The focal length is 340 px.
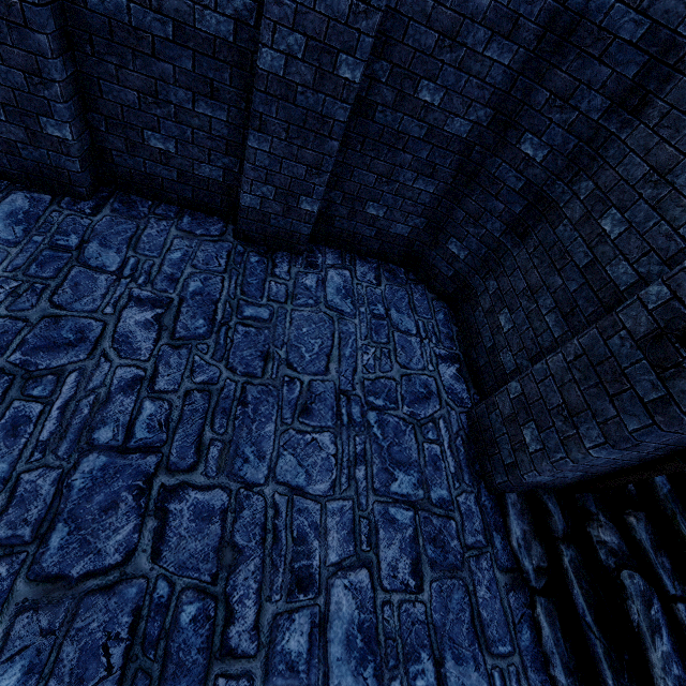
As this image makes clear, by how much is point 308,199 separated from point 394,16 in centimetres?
195

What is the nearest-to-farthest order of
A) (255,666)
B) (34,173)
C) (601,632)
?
(255,666) → (601,632) → (34,173)

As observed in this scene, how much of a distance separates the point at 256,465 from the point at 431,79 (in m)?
4.39

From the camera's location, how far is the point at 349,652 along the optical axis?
8.60 feet

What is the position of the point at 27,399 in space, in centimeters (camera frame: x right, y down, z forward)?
(-263, 47, 286)

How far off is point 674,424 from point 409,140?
3.85 metres

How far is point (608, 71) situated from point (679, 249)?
6.46 feet

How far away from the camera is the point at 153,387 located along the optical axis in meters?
3.27

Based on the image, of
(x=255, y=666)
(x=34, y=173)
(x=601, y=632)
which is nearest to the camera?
(x=255, y=666)

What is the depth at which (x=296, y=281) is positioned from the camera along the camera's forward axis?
15.6 feet

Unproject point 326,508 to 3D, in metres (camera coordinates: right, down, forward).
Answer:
(-0.15, 1.53, 3.16)

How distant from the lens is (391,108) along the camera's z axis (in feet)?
12.9

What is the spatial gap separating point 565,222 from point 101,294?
5.11m

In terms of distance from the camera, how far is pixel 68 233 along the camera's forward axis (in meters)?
3.94

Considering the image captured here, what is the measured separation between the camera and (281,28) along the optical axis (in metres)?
3.06

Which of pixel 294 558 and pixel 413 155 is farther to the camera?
pixel 413 155

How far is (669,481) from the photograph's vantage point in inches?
141

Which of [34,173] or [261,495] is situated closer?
[261,495]

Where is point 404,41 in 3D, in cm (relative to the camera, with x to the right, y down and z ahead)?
(62, -304, 345)

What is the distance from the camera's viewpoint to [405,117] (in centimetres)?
400

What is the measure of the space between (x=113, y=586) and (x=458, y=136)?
5.49m

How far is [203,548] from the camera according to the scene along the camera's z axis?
268cm

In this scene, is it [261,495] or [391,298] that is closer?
[261,495]
